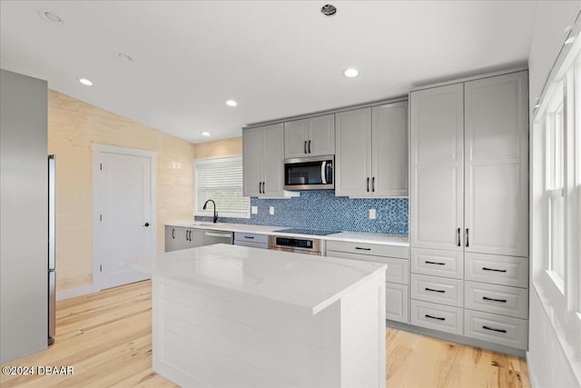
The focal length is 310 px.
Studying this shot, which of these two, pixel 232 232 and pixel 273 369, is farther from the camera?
pixel 232 232

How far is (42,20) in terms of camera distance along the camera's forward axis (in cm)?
258

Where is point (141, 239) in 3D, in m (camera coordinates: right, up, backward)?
(-2.35, -0.72, -4.91)

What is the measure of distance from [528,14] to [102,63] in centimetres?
365

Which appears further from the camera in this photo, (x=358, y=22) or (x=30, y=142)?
(x=30, y=142)

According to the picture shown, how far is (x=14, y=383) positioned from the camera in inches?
89.8

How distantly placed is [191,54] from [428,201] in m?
2.58

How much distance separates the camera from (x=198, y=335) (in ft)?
6.80

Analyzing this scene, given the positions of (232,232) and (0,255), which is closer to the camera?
(0,255)

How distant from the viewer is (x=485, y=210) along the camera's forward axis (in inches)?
105

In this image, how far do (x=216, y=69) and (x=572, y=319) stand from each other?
312cm

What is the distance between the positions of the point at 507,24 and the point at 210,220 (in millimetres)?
4783

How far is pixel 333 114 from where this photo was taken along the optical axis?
3727 mm

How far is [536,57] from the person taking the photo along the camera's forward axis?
199 centimetres

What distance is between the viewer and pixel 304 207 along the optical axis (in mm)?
4402

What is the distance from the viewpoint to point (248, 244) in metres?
4.15

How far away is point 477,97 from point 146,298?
4382 mm

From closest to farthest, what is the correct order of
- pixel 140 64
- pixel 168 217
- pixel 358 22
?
pixel 358 22
pixel 140 64
pixel 168 217

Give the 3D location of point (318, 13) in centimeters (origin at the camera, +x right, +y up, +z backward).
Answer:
(19, 125, -215)

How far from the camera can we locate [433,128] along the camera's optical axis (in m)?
2.90

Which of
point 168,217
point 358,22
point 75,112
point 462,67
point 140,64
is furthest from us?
point 168,217

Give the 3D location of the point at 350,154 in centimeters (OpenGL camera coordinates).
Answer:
(70, 45, -360)

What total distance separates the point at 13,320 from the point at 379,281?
2.98 meters
